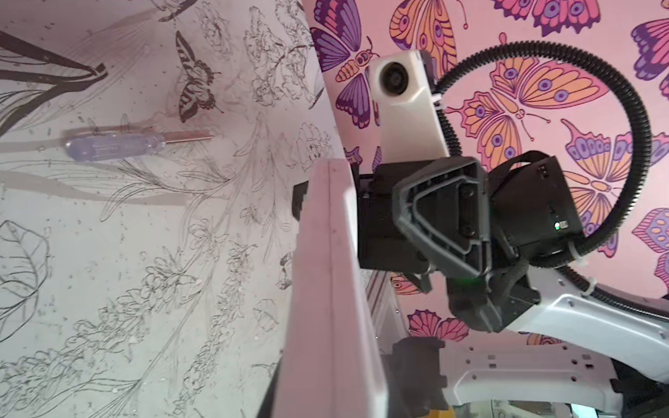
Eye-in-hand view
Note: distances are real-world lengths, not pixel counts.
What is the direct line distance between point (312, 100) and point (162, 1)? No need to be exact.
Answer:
It's about 315 millimetres.
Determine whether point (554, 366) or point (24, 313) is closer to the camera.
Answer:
That would be point (24, 313).
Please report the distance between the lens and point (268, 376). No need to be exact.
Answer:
About 415 millimetres from the camera.
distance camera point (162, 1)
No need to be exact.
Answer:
It's about 342 millimetres away.
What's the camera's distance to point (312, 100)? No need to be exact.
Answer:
It's 627 millimetres away.
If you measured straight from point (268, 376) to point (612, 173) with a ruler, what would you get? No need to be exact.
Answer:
Roughly 641 millimetres.
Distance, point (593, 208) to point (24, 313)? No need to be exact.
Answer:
About 794 millimetres, straight-line.
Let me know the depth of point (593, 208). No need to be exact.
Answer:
The camera is 665 millimetres from point (593, 208).
